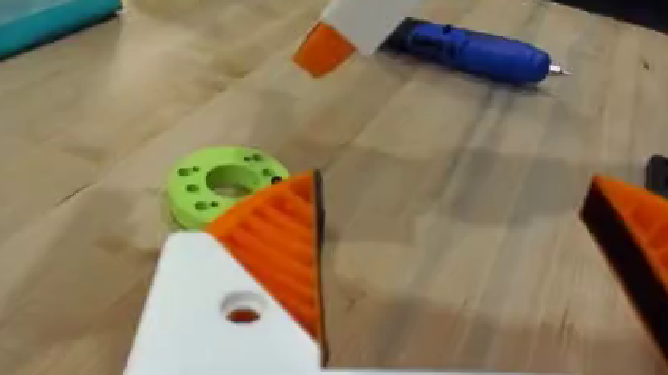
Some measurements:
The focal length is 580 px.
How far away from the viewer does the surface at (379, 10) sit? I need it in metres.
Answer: 0.279 m
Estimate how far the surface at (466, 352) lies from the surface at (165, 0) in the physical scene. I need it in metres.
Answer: 0.550 m
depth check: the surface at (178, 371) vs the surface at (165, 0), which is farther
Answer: the surface at (165, 0)
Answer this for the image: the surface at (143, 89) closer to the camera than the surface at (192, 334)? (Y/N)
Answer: N
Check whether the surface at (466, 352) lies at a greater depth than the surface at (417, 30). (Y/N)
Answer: N
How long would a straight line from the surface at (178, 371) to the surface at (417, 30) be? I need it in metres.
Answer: 0.589 m
